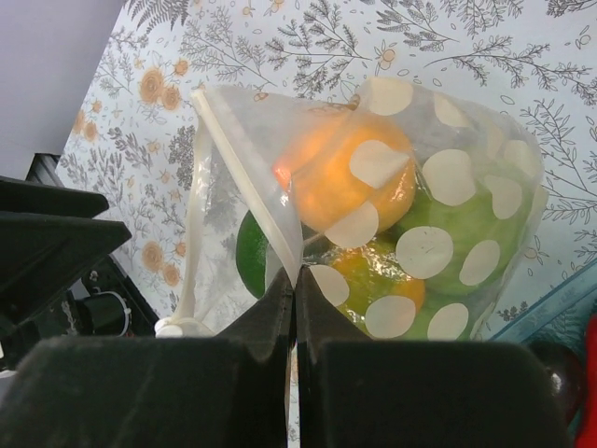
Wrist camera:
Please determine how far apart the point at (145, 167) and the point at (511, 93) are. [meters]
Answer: 0.419 m.
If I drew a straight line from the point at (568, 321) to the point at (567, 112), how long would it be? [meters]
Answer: 0.151 m.
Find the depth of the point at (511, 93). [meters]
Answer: 0.277 m.
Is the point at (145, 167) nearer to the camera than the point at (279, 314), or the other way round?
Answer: The point at (279, 314).
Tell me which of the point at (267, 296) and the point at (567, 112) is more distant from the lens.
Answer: The point at (567, 112).
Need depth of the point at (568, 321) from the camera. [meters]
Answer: 0.265 m.
